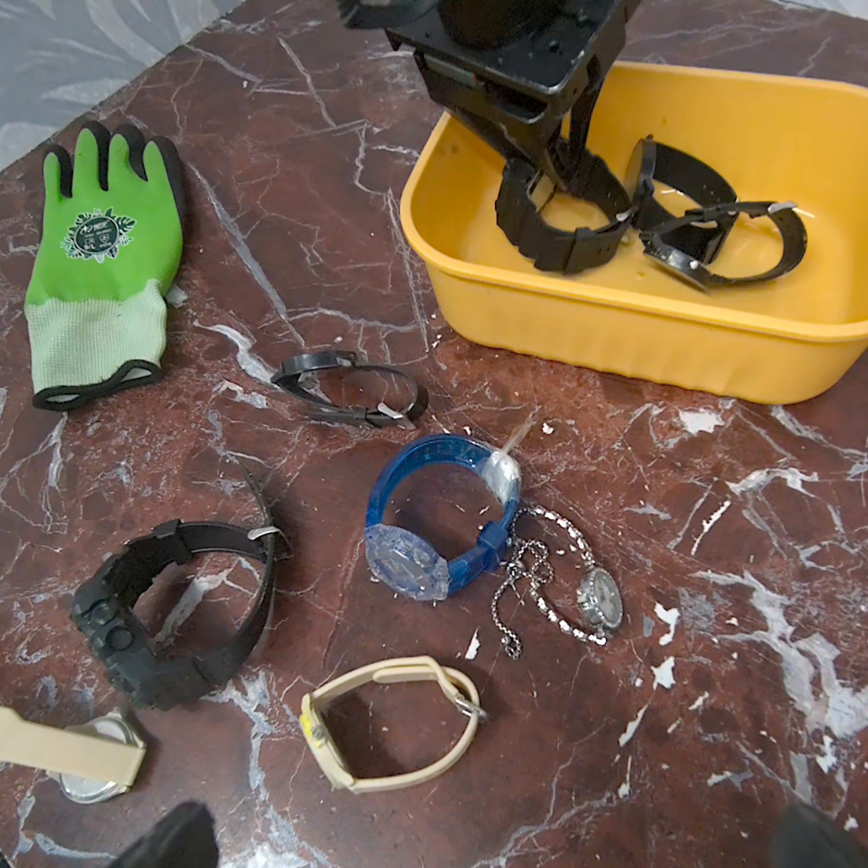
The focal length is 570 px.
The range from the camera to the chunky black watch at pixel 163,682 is 23 centimeters.
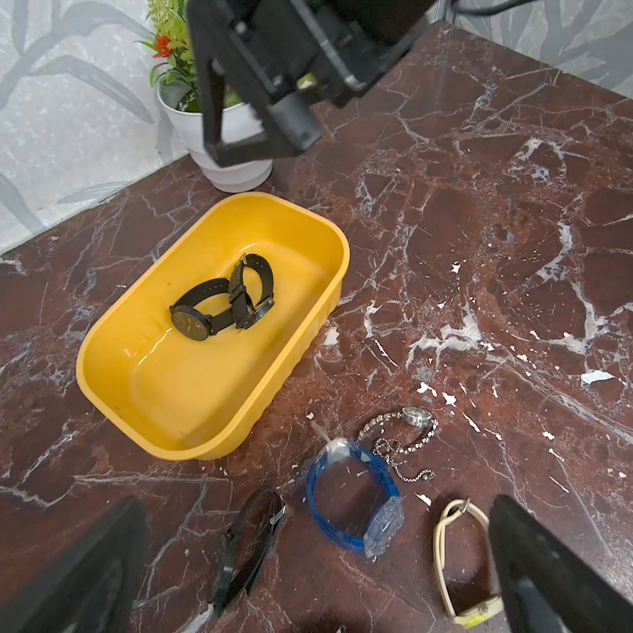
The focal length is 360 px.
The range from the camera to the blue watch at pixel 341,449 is 29 centimeters.
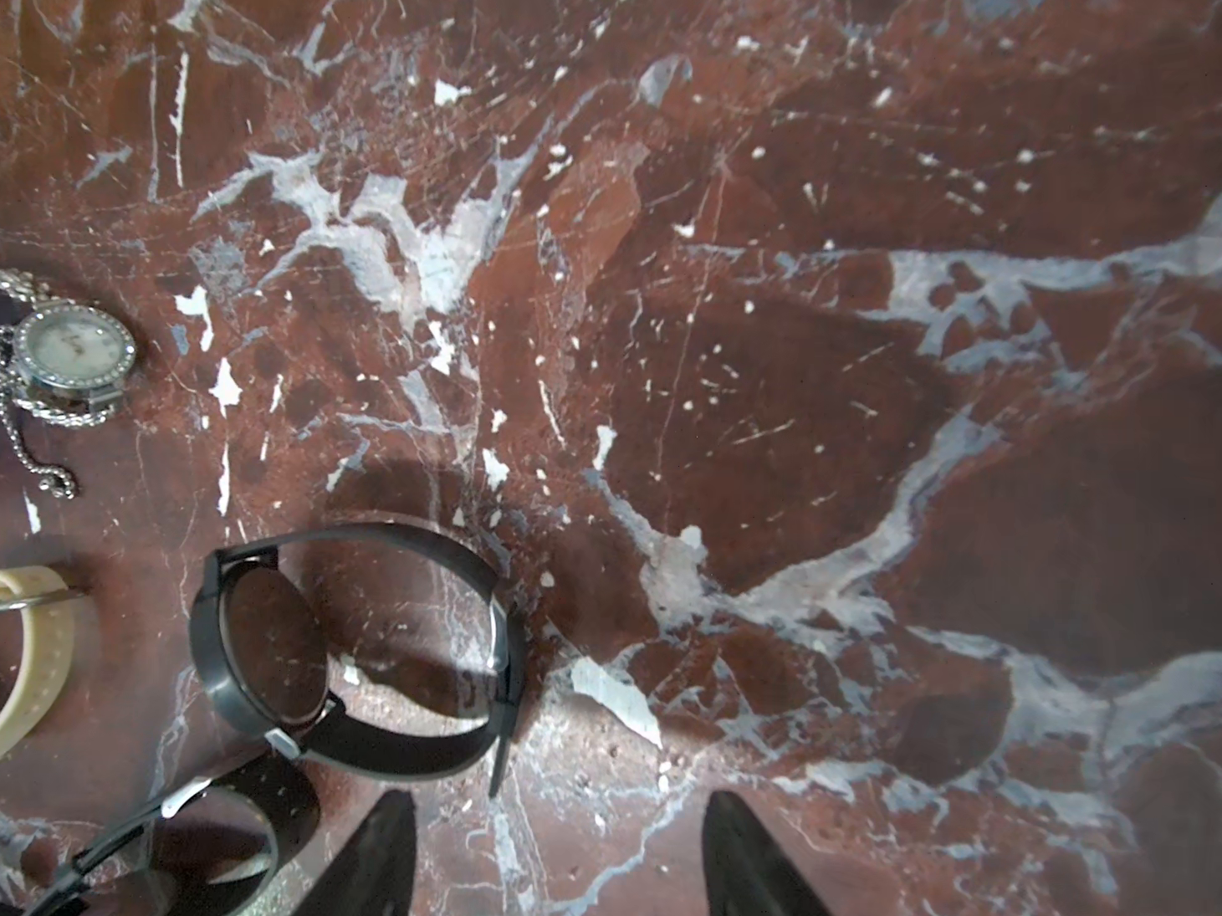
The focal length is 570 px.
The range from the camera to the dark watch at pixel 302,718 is 13 centimeters.
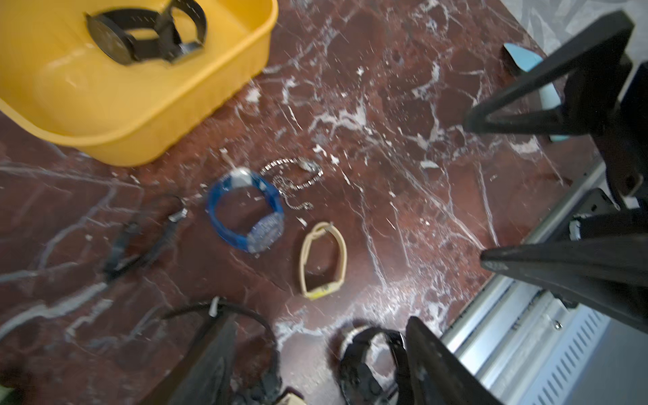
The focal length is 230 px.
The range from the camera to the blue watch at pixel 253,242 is 20 centimeters.
